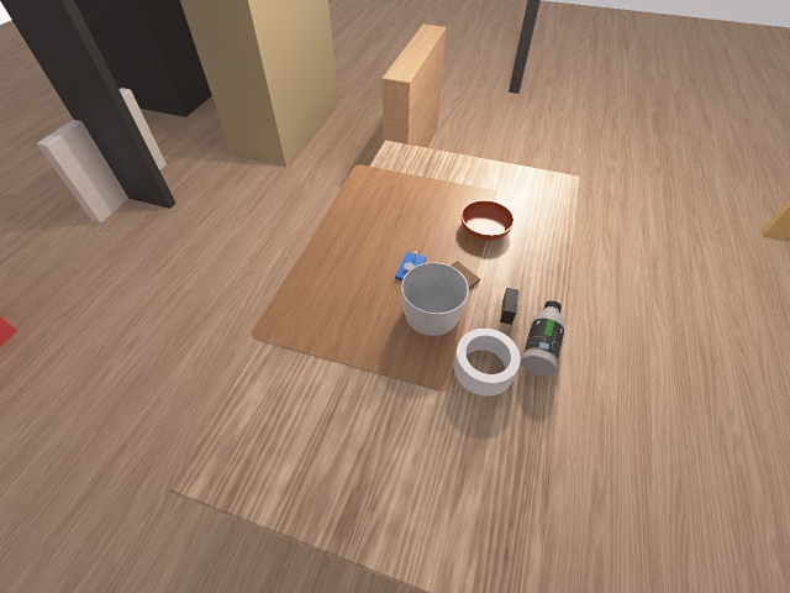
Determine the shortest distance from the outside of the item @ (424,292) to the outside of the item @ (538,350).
12.4 centimetres
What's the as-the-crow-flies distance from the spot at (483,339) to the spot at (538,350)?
9.4 centimetres
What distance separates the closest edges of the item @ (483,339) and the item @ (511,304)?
5.7 centimetres
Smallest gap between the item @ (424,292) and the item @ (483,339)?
3.6 centimetres
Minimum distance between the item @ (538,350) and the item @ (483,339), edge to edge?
0.8 centimetres
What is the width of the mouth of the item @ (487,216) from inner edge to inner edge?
11.4 centimetres
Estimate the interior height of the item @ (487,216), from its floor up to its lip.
2.9 centimetres
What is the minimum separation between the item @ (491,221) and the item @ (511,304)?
15.0 centimetres
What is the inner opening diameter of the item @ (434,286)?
11.7 centimetres
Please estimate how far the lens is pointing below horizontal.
51 degrees
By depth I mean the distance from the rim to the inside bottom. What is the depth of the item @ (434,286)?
7.8 centimetres
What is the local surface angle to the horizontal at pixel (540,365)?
89 degrees
